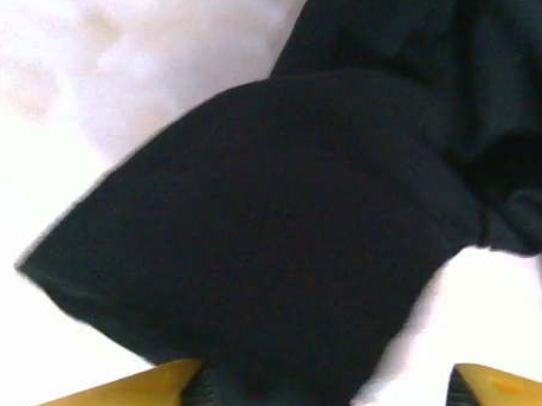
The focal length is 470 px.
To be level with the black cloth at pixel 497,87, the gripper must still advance 10 cm.
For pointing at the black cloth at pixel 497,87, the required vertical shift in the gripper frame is up.
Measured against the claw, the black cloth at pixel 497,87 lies right.
